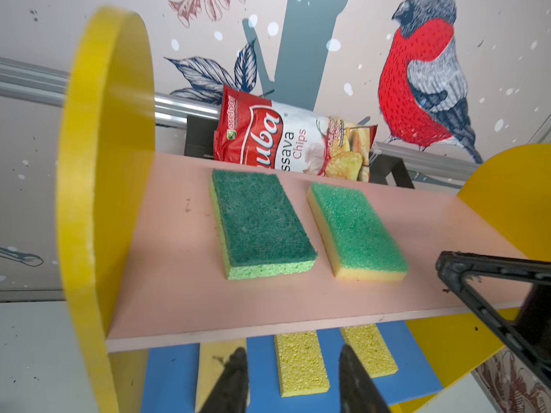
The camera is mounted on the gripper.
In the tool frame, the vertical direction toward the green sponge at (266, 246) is down.
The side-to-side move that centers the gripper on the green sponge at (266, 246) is 1.7 centimeters left.
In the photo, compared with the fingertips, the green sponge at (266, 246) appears higher.
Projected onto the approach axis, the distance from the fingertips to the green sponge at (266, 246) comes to 10.7 centimeters.
